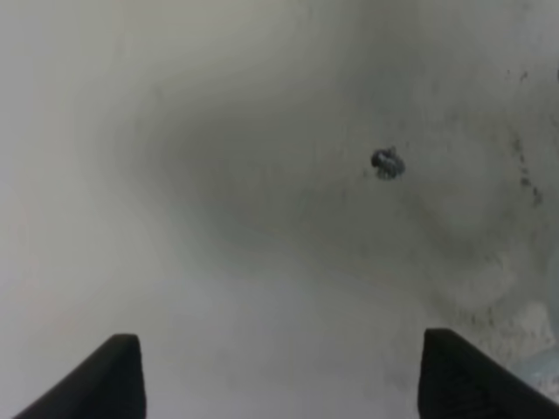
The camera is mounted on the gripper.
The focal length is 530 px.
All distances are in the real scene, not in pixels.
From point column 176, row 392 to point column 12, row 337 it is 76 millimetres.
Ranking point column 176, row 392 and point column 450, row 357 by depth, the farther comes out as point column 176, row 392.
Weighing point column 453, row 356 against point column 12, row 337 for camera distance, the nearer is point column 453, row 356.
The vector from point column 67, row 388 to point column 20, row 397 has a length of 162 millimetres.
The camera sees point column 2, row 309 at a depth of 229 millimetres.
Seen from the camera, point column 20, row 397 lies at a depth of 227 millimetres.
